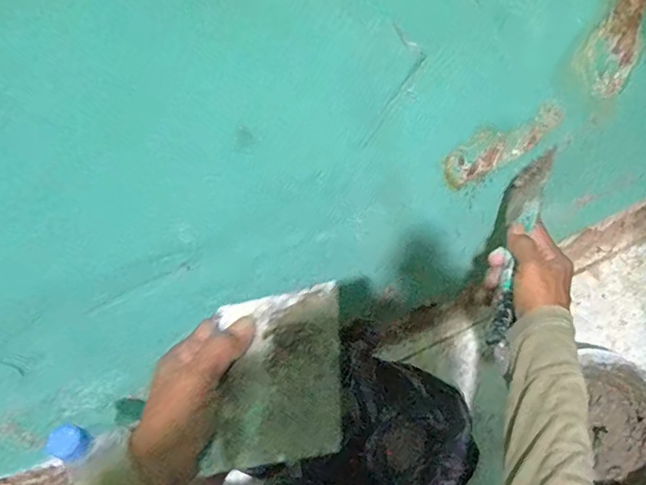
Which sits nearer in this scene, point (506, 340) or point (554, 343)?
point (554, 343)

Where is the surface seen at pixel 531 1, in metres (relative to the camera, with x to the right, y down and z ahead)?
(0.177, -0.201, 0.443)

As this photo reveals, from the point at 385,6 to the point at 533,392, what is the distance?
1.048 feet

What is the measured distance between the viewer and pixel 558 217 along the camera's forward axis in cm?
71.4

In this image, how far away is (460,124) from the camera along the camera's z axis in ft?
1.702

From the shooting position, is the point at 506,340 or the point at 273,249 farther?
the point at 273,249

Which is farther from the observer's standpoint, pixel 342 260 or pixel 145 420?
pixel 342 260

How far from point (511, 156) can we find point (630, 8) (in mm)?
173

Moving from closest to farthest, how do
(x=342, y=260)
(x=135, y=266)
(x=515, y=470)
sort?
(x=515, y=470), (x=135, y=266), (x=342, y=260)

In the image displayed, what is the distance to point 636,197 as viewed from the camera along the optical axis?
2.527ft

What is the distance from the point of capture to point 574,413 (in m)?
0.354

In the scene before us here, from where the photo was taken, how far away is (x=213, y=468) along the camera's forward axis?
0.984 ft

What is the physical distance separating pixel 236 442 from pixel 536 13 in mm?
424

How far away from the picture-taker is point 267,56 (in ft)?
1.297

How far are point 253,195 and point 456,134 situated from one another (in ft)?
0.701

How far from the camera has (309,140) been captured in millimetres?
462

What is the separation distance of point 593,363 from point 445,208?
1.000 feet

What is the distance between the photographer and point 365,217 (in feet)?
1.846

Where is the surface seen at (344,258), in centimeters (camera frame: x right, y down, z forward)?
(2.6, 2.1, 59.5)

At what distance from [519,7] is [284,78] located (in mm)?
211

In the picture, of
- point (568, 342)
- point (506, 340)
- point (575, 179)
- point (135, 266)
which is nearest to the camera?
point (568, 342)

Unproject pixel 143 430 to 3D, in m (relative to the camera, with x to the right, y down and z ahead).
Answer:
(-0.103, 0.110, 0.299)

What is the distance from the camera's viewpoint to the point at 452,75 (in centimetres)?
47.0
